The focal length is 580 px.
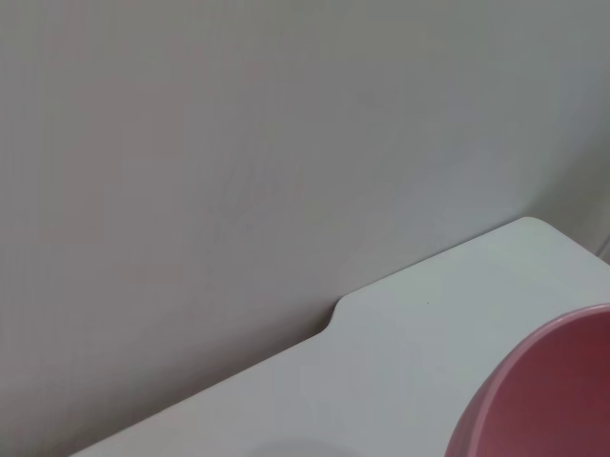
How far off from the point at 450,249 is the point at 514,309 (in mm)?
96

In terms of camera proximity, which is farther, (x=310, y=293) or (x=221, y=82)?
(x=310, y=293)

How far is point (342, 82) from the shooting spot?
1.152ft

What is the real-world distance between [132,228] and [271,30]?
0.125 meters

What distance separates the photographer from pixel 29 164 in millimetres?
250

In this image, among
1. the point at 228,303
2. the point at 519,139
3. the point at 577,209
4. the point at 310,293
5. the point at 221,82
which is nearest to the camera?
the point at 221,82

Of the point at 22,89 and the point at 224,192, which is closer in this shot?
the point at 22,89

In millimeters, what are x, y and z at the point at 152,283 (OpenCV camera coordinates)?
(-87, 31, 349)

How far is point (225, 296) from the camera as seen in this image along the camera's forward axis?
0.410m

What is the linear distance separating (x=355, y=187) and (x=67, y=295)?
0.718ft

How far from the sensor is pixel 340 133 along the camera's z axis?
1.255ft

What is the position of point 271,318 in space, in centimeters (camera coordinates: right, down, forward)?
(-2.2, 7.2, 47.3)

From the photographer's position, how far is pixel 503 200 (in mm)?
671

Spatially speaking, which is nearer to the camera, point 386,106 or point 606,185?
point 386,106

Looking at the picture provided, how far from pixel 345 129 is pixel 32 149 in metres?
0.199

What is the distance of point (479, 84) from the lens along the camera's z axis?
0.466 metres

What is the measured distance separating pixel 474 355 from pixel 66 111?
0.405m

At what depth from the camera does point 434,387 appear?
47.6 centimetres

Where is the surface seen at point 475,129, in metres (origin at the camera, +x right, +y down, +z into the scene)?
(0.154, -0.089, 0.510)

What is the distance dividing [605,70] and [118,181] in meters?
0.563

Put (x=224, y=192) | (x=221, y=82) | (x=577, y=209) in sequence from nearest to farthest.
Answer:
(x=221, y=82)
(x=224, y=192)
(x=577, y=209)

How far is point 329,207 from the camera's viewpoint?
42.8 centimetres

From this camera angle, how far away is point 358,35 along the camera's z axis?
1.102 feet
